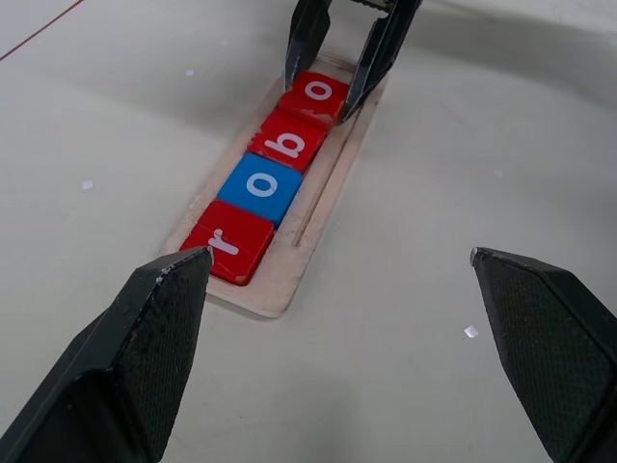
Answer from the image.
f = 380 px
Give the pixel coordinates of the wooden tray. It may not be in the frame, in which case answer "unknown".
(x=290, y=281)
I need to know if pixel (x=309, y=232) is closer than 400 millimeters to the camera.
Yes
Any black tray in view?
No
